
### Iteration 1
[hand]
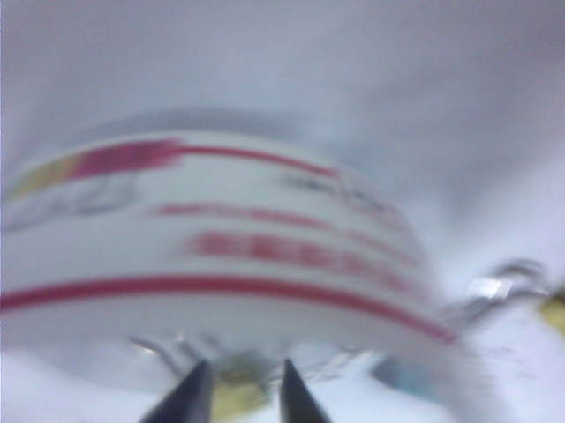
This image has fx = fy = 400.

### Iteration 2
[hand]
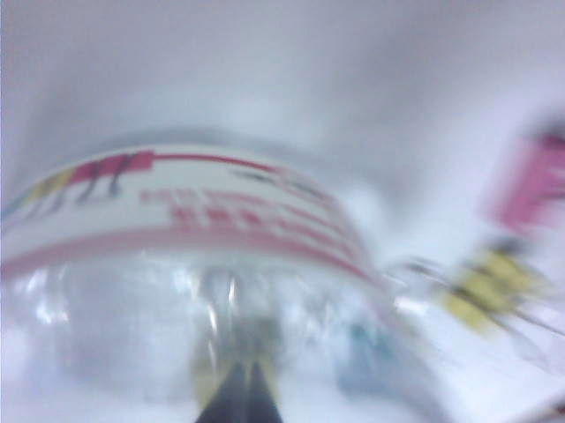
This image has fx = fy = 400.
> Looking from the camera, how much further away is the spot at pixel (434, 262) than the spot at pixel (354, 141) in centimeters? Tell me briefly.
It's 3.0 cm deeper.
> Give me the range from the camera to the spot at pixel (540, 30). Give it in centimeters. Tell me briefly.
About 8.8 cm from the camera.
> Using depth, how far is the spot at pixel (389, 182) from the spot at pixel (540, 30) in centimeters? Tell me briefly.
Somewhere around 4.7 cm.
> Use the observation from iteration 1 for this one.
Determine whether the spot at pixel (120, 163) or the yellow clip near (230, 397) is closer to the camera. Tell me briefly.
The spot at pixel (120, 163), by the look of it.
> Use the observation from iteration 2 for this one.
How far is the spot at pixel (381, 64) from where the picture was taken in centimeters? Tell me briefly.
8.6 cm.
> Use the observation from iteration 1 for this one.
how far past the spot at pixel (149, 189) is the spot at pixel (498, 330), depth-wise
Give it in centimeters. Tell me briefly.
Approximately 4.8 cm.
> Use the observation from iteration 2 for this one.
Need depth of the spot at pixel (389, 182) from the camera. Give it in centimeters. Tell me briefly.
10.6 cm, roughly.
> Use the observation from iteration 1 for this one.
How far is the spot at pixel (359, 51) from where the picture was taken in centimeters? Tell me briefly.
I'd estimate 6.4 cm.
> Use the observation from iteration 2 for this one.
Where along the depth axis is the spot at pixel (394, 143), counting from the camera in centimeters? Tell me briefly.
Depth: 9.9 cm.
